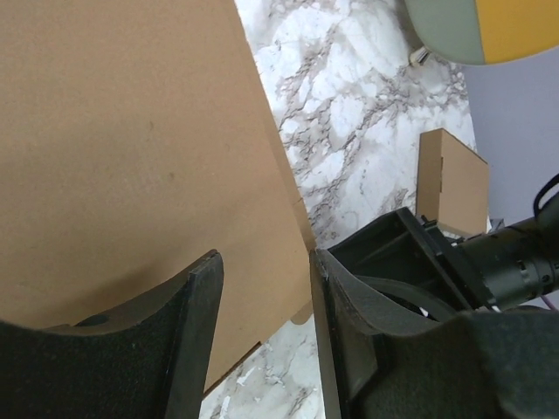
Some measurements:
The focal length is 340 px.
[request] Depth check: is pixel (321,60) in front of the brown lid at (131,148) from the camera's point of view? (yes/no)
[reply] No
